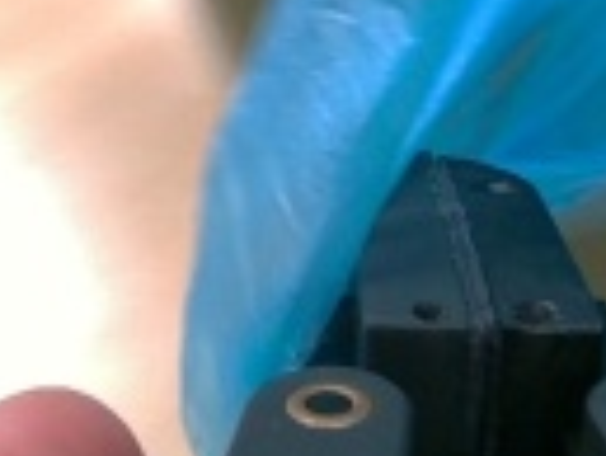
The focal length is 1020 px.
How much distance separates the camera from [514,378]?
81mm

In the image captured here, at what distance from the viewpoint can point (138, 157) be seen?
0.371m

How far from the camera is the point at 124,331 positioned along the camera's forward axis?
0.991 feet

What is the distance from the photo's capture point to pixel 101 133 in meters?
0.391

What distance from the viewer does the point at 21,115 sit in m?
0.416

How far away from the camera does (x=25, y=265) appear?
13.23 inches

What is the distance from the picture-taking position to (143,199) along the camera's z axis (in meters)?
0.351
